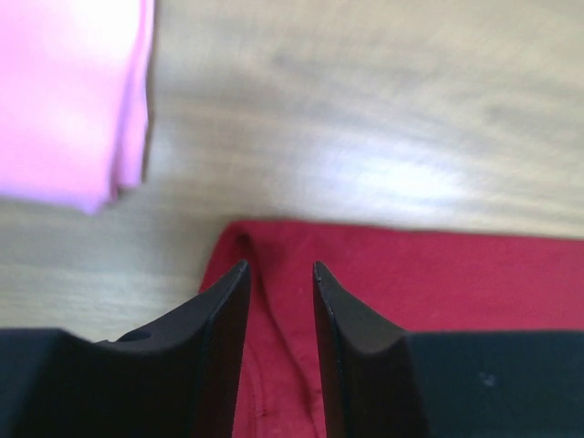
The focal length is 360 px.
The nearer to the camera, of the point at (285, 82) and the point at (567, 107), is the point at (285, 82).
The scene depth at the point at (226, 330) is four inches.
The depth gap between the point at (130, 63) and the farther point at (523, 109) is three inches.
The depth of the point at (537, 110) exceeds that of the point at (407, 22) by one inch.
